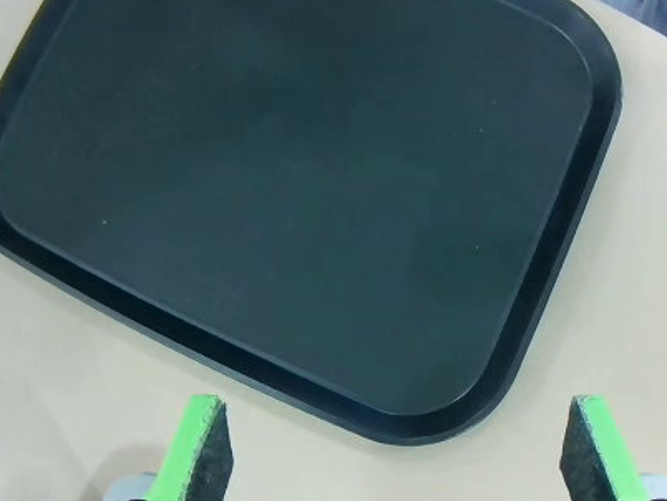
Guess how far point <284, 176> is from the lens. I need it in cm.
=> Roughly 32.1 cm.
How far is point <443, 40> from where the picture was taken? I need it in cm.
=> Depth: 32.1 cm.
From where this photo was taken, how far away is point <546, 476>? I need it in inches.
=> Roughly 11.9 in.
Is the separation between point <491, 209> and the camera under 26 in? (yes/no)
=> yes
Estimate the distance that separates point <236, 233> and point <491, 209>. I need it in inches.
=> About 5.4 in, straight-line.
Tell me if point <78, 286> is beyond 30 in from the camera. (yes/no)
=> no
